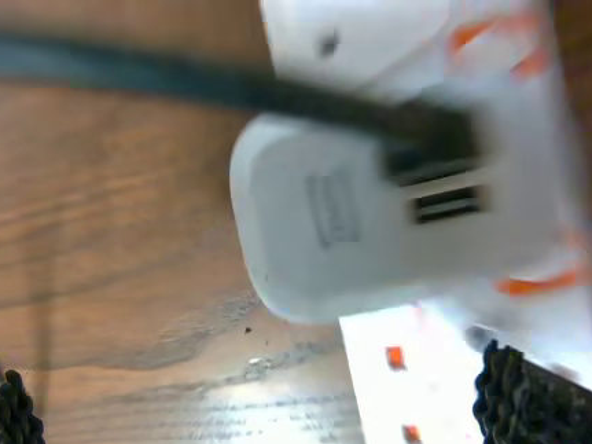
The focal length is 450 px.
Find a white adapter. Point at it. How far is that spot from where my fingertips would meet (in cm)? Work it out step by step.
Where the fingertips would meet: pixel (240, 409), depth ≈ 9.5 cm
White adapter: pixel (357, 241), depth ≈ 9.2 cm
Forward = object depth − fingertip depth = 9.2 − 9.5 = -0.3 cm
Right of the fingertips ≈ 2.4 cm
Down from the fingertips ≈ -3.6 cm
Straight-line distance = √(forward² + right² + down²) = √((-0.3)² + 2.4² + (-3.6)²) = 4.3 cm
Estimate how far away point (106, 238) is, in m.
0.180
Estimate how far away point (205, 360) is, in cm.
17.0
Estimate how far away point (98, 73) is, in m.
0.175
